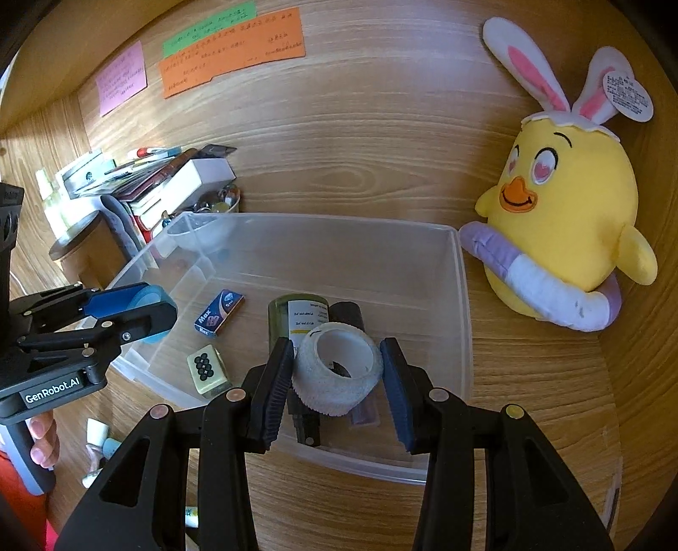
depth of the spot at (370, 190)
[mm] Use a full sentence. -> From the lens, the spot at (370, 190) is about 290 millimetres away.
depth of the spot at (421, 297)
[mm] Use a full sentence. -> From the lens, the spot at (421, 297) is about 219 millimetres away.
depth of the spot at (237, 301)
[mm] Use a full sentence. -> From the lens, the spot at (237, 301) is about 228 millimetres away.
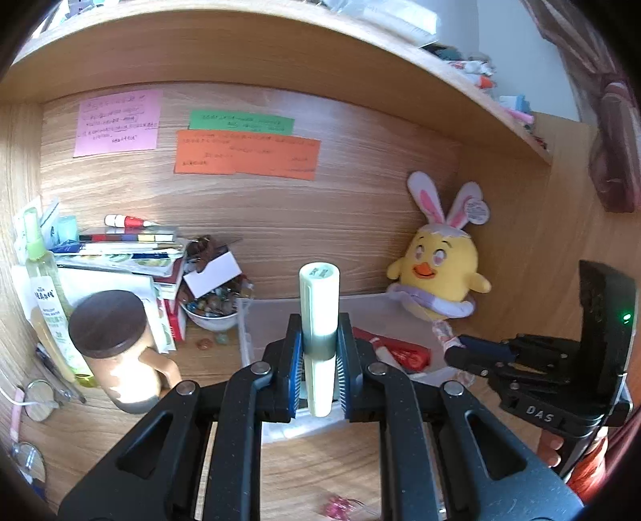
depth of the spot at (223, 226)
[mm] Use a full sentence. -> From the lens, the spot at (223, 226) is about 346 millimetres away.
depth of the spot at (166, 168)
[mm] Use a full sentence. -> From the lens, the spot at (166, 168) is about 274 millimetres away.
depth of the spot at (357, 253)
[mm] Use a full sentence. -> From the lens, the spot at (357, 253) is about 463 millimetres away.
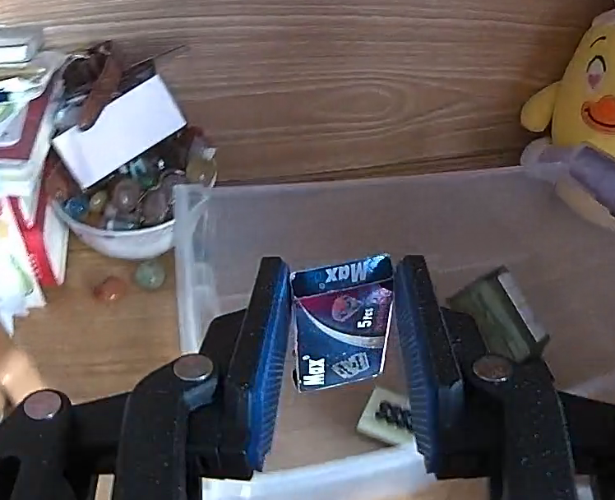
depth of the spot at (263, 13)
[mm] Use a full sentence. -> From the lens, the spot at (263, 13) is about 308 millimetres away.
depth of the spot at (312, 242)
[mm] Use a full sentence. -> From the lens, the spot at (312, 242) is about 304 millimetres away.
depth of the spot at (275, 211)
[mm] Use a full sentence. -> From the lens, the spot at (275, 211) is about 281 millimetres away.
